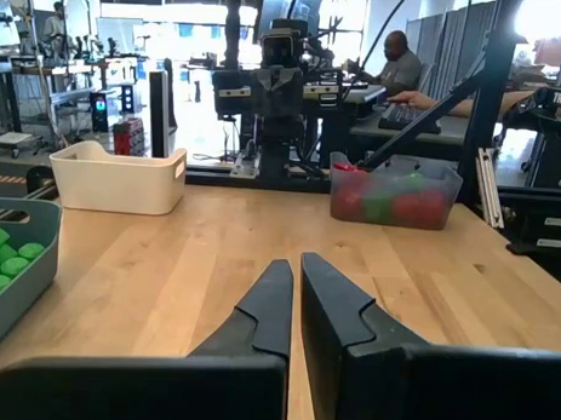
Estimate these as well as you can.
- the surface at (x=262, y=160) camera range (centimeters): 74.3
- viewer distance to the surface at (x=244, y=108) (centimeters): 58.0
- the surface at (x=96, y=338) distance from lens (centimeters): 32.6
